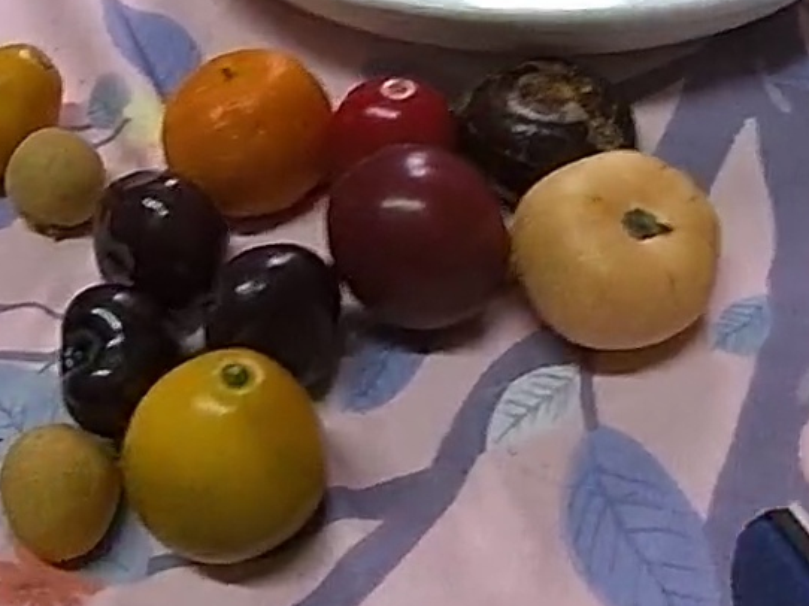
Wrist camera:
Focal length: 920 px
### Based on the image, is the dark red plum more than 20 millimeters across? Yes or no?
yes

### In the wrist camera image, does the pale round fruit at (615,248) need to be moved right or left to be at the dark red plum?
left

### With respect to the picture, does the dark red plum head down or up to reach the yellow fruit at (224,457)?
down

### In the picture, would the dark red plum be moved right or left to get to the yellow fruit at (224,457)?
left

### Regarding the picture, is the pale round fruit at (615,248) down or up from the yellow fruit at (224,457)?
up

